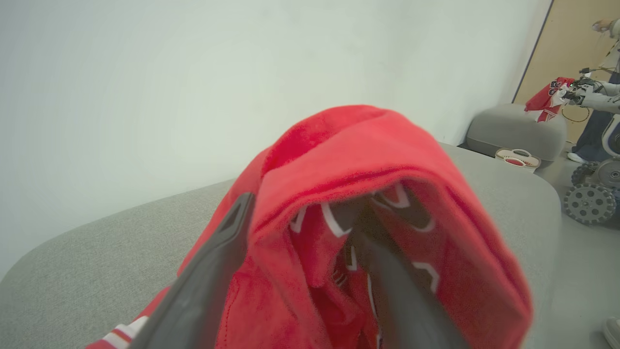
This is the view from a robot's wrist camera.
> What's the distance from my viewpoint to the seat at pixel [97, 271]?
Estimated at 22.2 cm.
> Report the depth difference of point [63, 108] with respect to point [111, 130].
Depth difference is -4.5 cm.
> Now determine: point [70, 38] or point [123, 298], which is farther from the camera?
Point [70, 38] lies farther out.
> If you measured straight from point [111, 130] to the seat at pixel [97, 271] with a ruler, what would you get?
Straight line: 23.1 cm.
